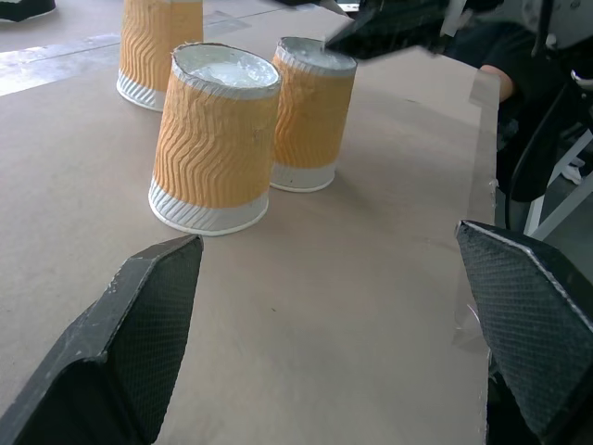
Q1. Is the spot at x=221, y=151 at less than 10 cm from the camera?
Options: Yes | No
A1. No

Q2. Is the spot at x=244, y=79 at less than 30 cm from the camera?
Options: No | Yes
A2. Yes

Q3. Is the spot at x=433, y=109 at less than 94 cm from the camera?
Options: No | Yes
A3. Yes

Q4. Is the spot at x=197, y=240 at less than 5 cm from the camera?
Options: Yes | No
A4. No

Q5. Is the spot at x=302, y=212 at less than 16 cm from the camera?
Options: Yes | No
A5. No

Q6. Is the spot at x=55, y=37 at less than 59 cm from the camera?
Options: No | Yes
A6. Yes

